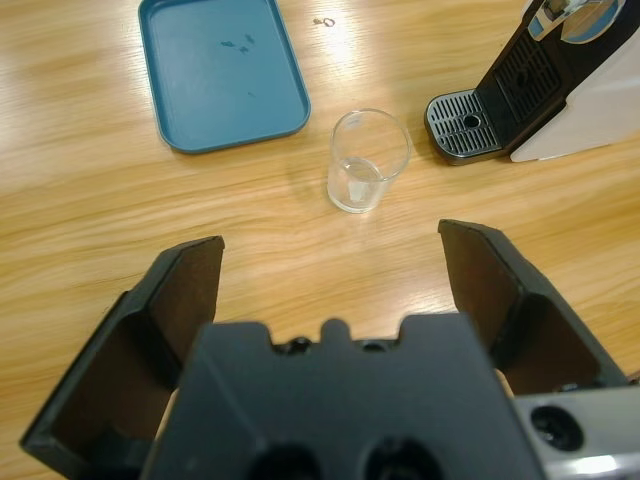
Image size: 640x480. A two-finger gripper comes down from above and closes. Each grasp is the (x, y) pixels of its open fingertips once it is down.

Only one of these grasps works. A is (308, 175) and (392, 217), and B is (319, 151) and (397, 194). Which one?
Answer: B

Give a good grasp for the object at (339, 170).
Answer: [[321, 143], [407, 177]]

